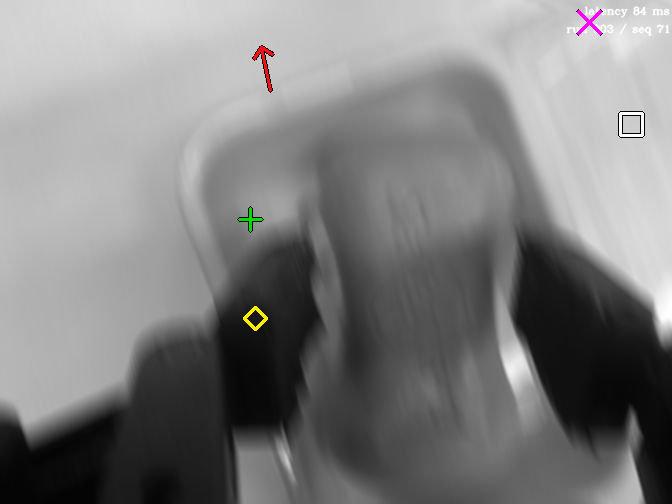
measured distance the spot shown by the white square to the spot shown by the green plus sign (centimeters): 12.9
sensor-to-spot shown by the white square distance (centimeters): 14.4
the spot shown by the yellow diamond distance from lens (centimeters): 7.2
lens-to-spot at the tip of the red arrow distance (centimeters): 15.0
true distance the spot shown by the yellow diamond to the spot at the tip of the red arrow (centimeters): 11.0
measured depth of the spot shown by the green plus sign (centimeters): 14.1
